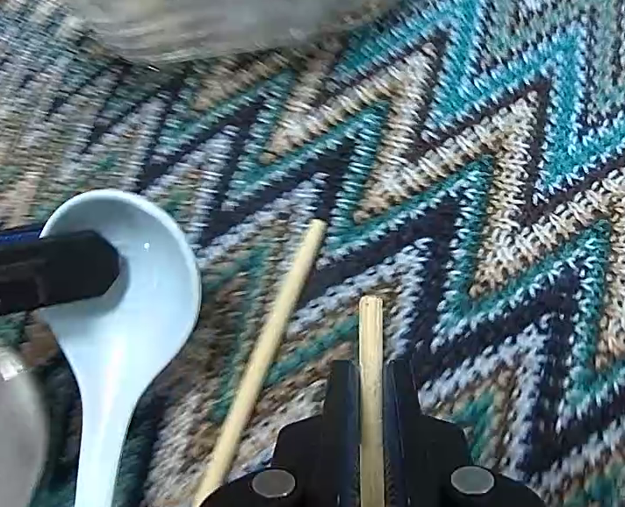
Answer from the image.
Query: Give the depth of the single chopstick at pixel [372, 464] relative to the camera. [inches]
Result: 4.6 in or so.
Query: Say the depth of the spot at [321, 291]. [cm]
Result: Somewhere near 15.9 cm.
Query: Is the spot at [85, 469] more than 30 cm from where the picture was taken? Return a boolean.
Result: False
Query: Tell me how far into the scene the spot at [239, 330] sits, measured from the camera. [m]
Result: 0.163 m or so.
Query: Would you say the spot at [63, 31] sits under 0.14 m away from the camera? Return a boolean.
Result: False
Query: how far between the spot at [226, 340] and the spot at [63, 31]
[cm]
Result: roughly 20.0 cm
